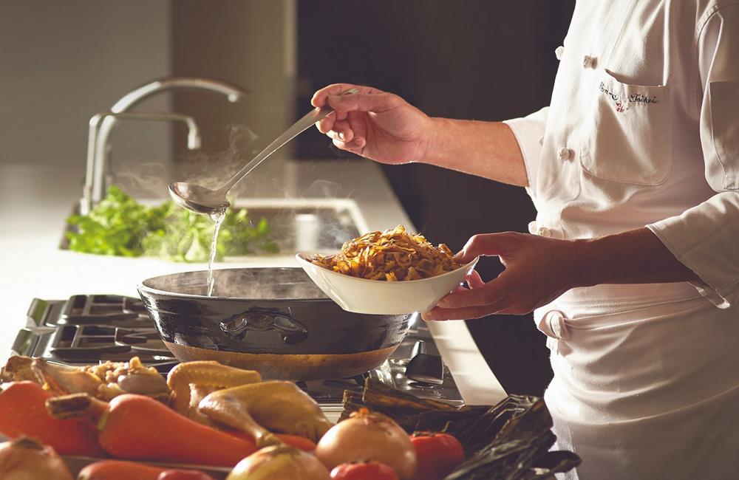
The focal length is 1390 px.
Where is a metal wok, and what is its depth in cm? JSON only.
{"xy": [268, 323], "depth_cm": 147.0}
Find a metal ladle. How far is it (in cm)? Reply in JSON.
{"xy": [218, 196], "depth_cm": 177.8}
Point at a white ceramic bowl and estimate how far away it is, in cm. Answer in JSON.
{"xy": [383, 290], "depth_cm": 142.6}
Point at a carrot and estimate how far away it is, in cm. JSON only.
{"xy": [151, 430], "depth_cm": 112.6}
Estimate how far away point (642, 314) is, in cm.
164.8
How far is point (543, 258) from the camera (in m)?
1.455
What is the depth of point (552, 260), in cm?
145.8
